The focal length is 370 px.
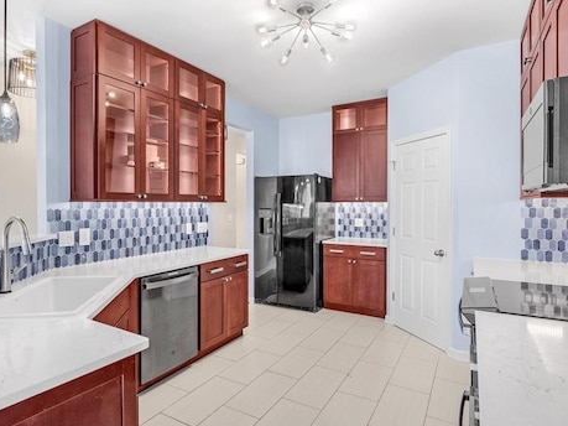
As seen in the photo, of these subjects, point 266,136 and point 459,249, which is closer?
point 459,249

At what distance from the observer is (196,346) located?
3.02 meters

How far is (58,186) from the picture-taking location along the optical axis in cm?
259

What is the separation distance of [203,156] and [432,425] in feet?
9.17

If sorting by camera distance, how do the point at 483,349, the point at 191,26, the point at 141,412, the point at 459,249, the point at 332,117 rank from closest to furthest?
the point at 483,349 < the point at 141,412 < the point at 191,26 < the point at 459,249 < the point at 332,117

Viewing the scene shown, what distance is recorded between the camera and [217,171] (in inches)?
151

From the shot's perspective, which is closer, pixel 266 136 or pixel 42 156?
pixel 42 156

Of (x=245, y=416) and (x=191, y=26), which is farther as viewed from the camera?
(x=191, y=26)

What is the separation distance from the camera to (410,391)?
8.98 feet

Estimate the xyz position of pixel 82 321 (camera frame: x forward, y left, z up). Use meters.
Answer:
(1.44, 0.84, -0.45)

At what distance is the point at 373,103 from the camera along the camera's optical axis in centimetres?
473

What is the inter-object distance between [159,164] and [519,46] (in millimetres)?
3091

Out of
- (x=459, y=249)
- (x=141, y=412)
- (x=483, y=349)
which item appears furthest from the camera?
(x=459, y=249)

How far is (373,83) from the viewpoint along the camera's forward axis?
414 cm

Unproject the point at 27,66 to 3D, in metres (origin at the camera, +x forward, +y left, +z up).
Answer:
(2.88, 2.10, 1.20)

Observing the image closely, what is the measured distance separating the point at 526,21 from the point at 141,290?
10.2ft

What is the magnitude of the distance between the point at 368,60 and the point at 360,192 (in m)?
1.75

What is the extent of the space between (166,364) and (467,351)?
8.48 ft

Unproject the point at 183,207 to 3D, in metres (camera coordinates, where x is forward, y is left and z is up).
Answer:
(3.75, 1.05, 0.06)

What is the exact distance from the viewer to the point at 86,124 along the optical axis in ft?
8.45

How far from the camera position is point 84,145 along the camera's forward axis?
2.58 meters

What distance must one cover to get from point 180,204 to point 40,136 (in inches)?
56.5

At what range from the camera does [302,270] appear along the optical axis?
469 cm
